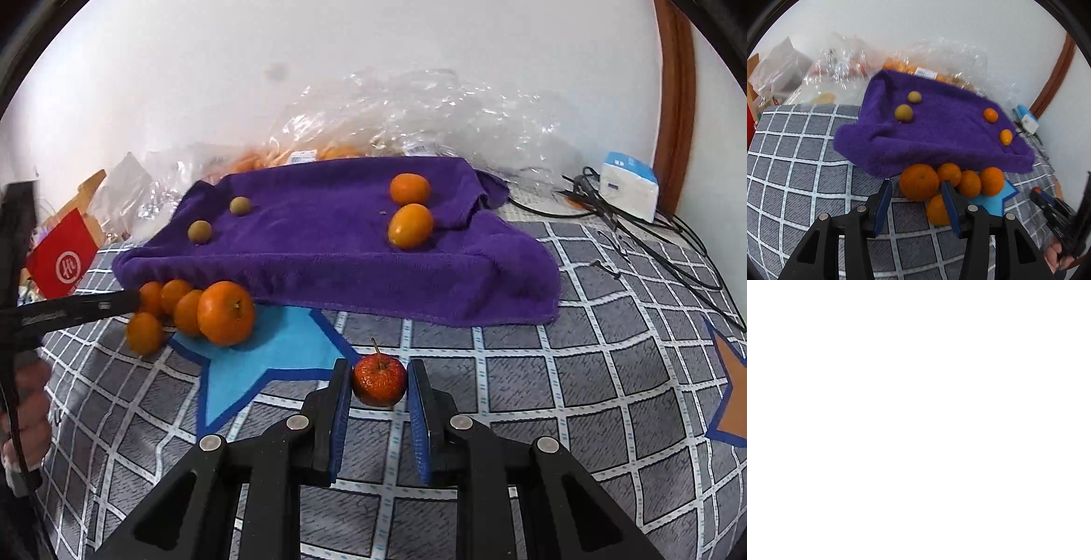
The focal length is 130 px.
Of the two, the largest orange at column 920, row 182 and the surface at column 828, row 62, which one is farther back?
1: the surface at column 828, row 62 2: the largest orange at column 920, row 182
1
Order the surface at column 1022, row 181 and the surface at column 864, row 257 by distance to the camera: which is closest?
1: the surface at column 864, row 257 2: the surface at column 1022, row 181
1
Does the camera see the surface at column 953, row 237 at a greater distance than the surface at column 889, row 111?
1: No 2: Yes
1
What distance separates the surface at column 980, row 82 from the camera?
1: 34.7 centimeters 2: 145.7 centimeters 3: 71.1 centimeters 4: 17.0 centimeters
1
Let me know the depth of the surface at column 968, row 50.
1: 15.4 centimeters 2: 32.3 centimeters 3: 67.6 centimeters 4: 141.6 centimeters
2
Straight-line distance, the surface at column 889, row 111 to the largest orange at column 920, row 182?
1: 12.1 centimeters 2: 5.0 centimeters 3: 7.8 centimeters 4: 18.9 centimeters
1
